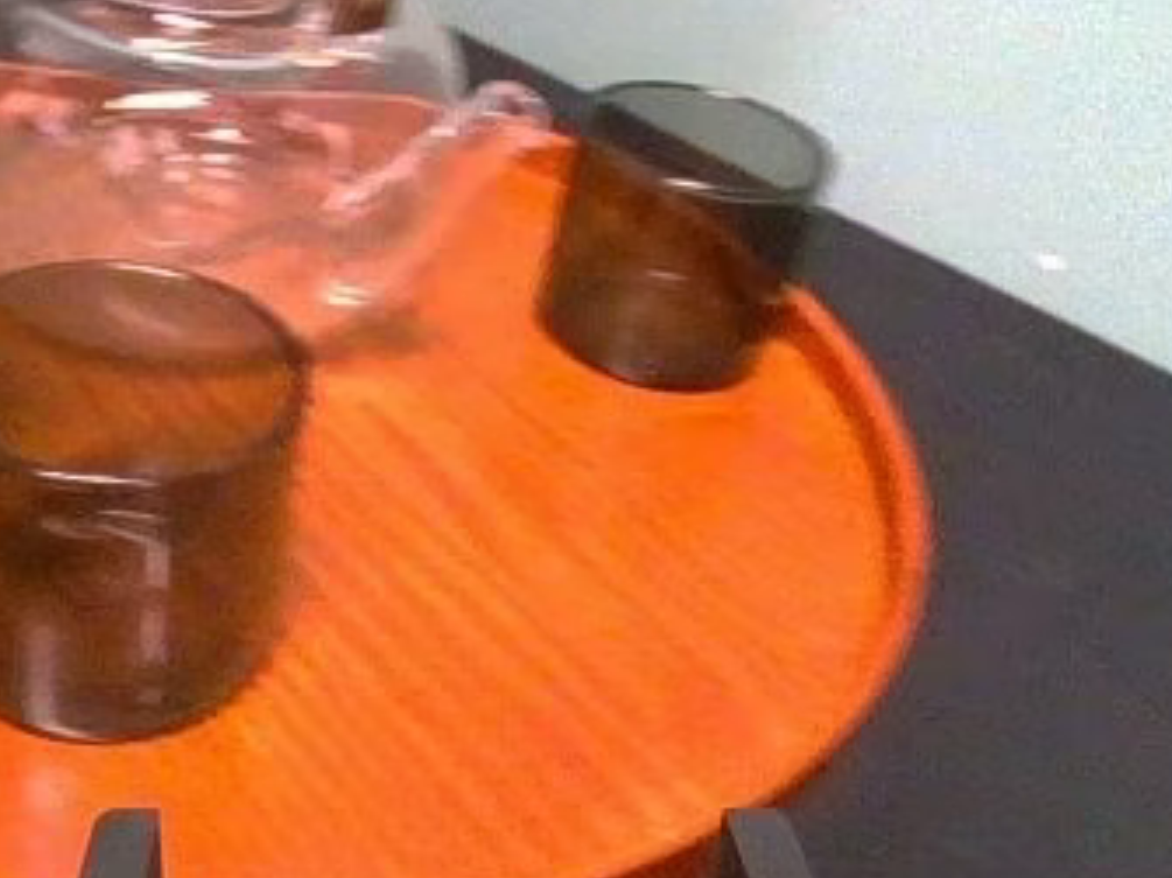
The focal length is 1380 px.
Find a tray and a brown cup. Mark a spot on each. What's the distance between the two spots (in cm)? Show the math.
Tray: at (599, 610), depth ≈ 28.7 cm
Brown cup: at (117, 400), depth ≈ 26.9 cm
Difference across the image ≈ 10.6 cm
Depth difference = 28.7 - 26.9 = 1.8 cm
Total distance = sqrt(difference across the image^2 + depth difference^2) = sqrt(10.6^2 + 1.8^2) = 10.8 cm
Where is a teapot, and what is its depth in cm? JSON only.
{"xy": [162, 75], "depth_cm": 30.1}
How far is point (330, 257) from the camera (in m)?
0.32
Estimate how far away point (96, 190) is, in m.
0.31
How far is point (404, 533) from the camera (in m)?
0.30
